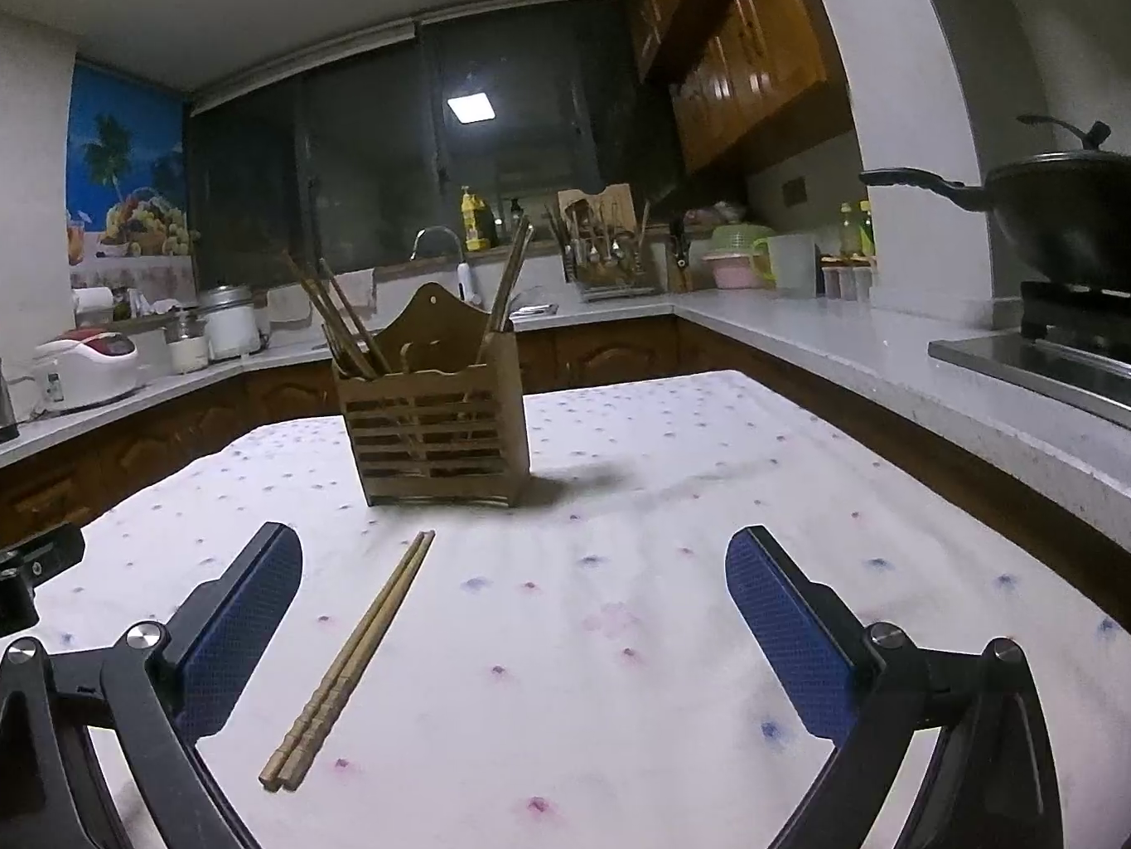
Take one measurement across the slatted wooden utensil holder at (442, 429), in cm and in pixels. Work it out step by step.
Real size ≈ 18.8 cm
Edges: (418, 290), (441, 500)
Size in pixels = √((441 − 418)² + (500 − 290)²) = 211 px
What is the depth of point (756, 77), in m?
1.026
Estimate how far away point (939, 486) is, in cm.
29.2
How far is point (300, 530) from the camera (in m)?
0.396
